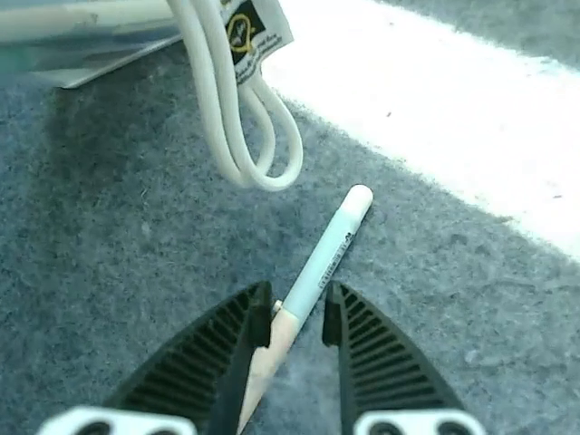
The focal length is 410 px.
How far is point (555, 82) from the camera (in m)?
0.177
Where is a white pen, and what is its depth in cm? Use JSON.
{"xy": [294, 310], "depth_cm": 17.3}
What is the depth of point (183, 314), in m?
0.196
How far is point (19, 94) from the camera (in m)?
0.259
